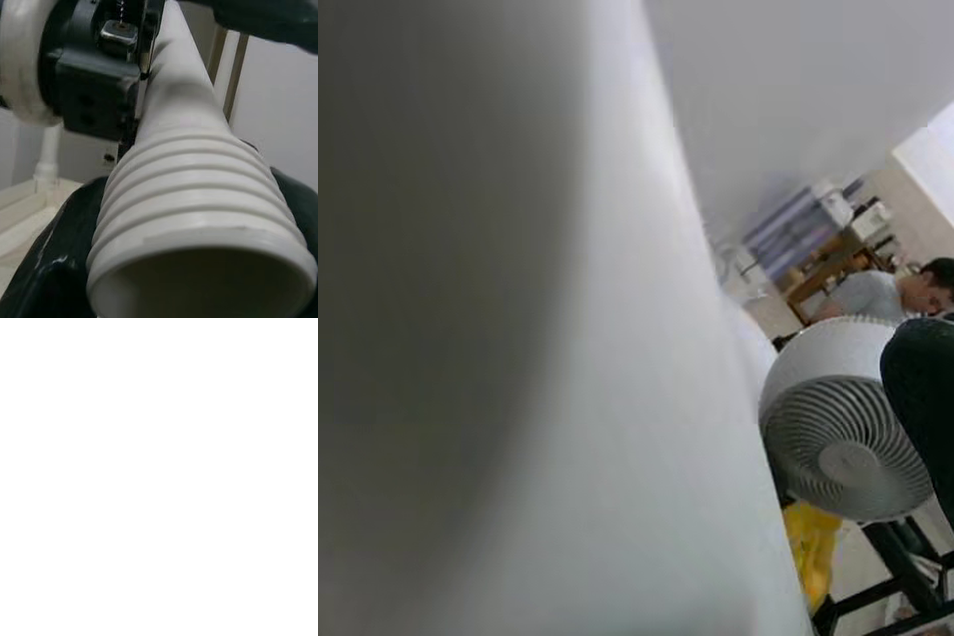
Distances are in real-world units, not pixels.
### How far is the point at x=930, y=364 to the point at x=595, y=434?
70 millimetres.

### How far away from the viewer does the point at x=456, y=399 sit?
113 millimetres.

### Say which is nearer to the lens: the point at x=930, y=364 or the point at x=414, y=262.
The point at x=930, y=364.

